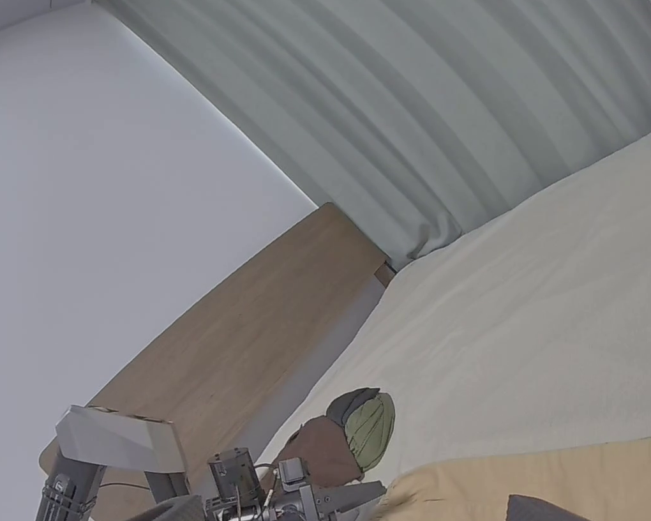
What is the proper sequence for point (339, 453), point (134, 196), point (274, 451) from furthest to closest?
1. point (134, 196)
2. point (274, 451)
3. point (339, 453)

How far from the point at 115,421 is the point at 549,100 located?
1.28 metres

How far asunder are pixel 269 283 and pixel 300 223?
0.34m

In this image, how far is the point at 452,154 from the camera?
1.18 m

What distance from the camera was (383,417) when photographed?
0.56 metres

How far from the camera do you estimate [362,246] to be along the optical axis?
155.0 cm

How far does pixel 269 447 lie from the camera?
85.7 cm

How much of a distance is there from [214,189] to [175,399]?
87.8cm

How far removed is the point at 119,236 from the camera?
1140 mm

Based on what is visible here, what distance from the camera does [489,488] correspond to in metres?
0.25

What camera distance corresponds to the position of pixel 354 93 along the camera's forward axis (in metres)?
1.25

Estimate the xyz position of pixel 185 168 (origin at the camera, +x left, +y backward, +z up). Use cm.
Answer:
(60.1, -140.3, 40.8)

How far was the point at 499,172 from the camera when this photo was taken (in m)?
1.09

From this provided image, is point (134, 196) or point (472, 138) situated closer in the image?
point (472, 138)

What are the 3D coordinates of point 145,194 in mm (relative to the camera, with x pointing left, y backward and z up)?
(712, -1265, 283)

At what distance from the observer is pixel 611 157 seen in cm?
79.1

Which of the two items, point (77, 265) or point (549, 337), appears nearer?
point (549, 337)

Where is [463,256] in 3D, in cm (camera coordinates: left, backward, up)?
(-44.8, -103.8, 2.2)

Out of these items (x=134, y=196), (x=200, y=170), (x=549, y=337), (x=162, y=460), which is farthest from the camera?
(x=200, y=170)

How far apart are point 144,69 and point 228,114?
56.1 cm

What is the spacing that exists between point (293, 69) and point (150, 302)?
1061mm

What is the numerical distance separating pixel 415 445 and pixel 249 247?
106.8 cm

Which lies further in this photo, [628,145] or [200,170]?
[200,170]
